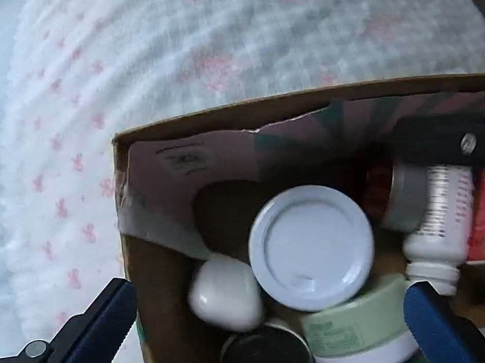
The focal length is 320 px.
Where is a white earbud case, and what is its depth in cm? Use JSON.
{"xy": [224, 293], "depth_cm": 16.7}
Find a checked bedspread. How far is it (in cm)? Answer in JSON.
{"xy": [219, 6], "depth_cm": 26.9}
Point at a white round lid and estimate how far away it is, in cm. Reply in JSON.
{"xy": [311, 247], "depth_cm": 16.7}
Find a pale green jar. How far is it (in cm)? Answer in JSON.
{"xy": [356, 339], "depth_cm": 14.9}
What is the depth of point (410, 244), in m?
0.192
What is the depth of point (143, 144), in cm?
13.9
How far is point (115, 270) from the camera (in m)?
0.215
